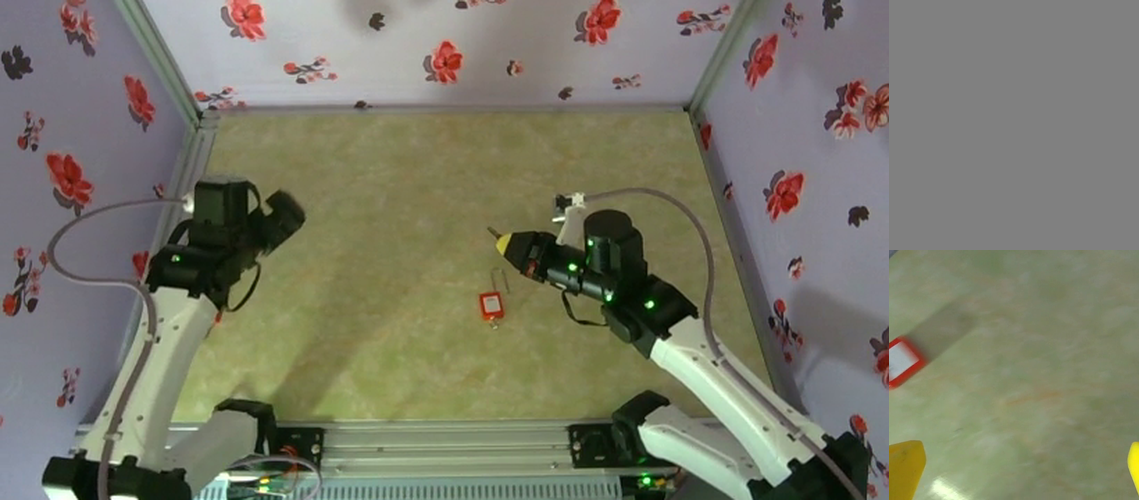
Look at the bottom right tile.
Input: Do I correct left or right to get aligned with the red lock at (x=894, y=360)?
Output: left
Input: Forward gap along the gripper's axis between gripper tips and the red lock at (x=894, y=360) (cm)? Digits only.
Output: 12.3
